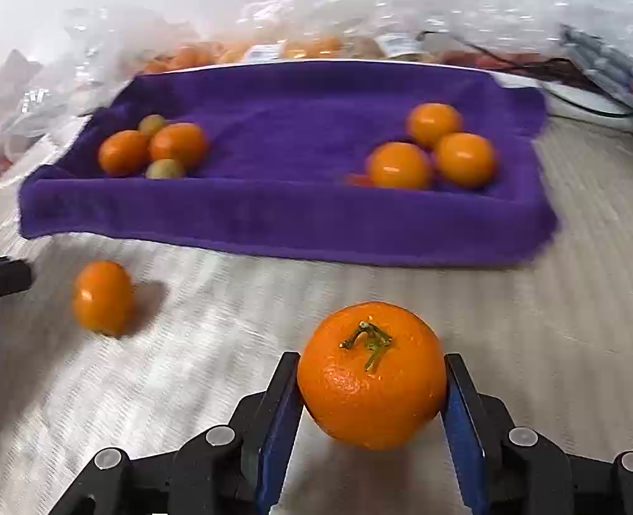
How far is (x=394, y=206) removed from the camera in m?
0.16

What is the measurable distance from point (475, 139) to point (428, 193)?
0.216ft

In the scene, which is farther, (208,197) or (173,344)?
(208,197)

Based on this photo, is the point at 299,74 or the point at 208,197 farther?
the point at 299,74

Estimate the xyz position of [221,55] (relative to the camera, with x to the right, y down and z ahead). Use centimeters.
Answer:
(-13.0, -25.8, 43.9)

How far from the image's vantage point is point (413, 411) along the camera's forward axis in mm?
91

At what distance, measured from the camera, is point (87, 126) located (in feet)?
0.93

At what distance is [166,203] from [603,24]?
0.52m

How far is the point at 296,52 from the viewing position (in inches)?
15.02

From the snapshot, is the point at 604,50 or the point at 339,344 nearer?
the point at 339,344

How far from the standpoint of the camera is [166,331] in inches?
6.68

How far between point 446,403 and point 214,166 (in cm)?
22.3

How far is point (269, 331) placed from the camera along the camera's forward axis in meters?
0.16

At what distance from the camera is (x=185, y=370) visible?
0.503ft

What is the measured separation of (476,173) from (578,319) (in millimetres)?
94

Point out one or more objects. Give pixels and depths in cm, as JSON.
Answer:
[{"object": "purple towel", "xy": [301, 228], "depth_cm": 18.2}]

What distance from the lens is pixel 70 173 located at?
0.25 m

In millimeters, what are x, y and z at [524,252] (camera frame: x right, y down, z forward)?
(97, -3, 162)
